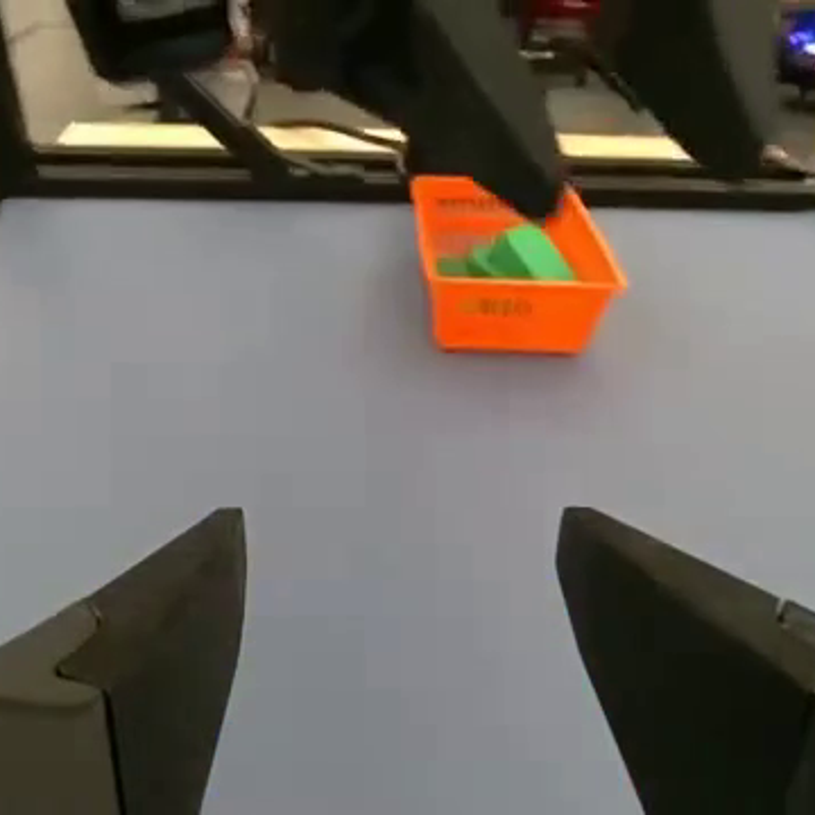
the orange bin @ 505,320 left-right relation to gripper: Right.
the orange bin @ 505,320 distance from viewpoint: 17.0 in.
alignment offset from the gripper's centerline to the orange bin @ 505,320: Right 3.6 in, then down 1.9 in.
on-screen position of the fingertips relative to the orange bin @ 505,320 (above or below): Below.
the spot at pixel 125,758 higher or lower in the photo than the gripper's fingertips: Lower.
